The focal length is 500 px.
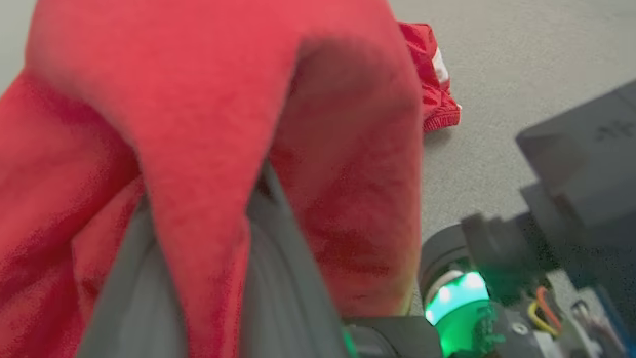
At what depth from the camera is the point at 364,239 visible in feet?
0.421

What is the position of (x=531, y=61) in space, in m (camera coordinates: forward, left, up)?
(0.714, -0.285, 0.161)

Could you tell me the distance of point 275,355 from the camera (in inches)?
2.53

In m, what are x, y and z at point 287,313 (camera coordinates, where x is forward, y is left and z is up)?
(0.067, 0.004, -0.017)

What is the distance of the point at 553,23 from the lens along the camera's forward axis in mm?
837

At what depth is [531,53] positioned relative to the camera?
736 millimetres

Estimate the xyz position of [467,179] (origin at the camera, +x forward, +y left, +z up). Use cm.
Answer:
(50.4, -13.6, 0.3)

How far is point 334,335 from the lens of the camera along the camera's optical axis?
6.7cm

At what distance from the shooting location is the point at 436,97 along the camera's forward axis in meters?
0.500

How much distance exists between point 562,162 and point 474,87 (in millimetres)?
564

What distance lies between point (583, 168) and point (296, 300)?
0.062 m

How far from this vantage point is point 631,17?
0.945 m

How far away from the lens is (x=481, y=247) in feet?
0.384

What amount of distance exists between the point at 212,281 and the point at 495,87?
634 mm

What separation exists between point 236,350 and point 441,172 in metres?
0.456

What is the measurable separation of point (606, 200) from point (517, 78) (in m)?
0.624

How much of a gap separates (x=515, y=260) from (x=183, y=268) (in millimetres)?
70

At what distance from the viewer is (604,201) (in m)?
0.095
